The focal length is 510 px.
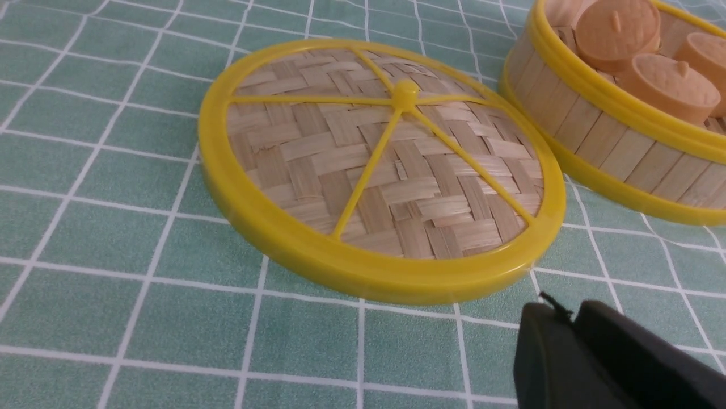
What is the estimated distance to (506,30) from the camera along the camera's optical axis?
1.613ft

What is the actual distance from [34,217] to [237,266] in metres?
0.092

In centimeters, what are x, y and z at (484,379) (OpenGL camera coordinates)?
(5.3, -7.5, -22.9)

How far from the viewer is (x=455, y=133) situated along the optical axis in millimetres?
299

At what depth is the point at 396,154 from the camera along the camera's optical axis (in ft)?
0.894

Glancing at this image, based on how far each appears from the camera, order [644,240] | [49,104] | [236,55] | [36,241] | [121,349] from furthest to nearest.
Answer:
[236,55]
[644,240]
[49,104]
[36,241]
[121,349]

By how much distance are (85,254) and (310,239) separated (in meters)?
0.098

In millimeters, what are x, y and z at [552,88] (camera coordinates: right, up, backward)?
(124, 81, -343)

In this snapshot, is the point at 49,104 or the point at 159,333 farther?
the point at 49,104

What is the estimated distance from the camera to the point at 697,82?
1.095ft

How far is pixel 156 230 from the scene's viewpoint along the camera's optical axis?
0.242 m

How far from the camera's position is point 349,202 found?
0.250 meters

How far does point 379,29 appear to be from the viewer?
43.4 cm

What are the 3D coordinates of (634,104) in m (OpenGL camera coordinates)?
(0.160, 0.063, -0.306)

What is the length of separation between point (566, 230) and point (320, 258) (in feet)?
0.538

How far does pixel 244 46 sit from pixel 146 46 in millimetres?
65

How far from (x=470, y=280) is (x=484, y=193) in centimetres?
5.6

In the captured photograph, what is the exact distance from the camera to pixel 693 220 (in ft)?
1.125

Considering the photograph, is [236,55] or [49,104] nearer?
[49,104]

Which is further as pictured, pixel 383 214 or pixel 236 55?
pixel 236 55

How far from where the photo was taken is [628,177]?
333 millimetres

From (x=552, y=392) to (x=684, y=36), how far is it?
0.470 m

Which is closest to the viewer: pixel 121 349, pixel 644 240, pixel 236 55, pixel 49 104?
pixel 121 349
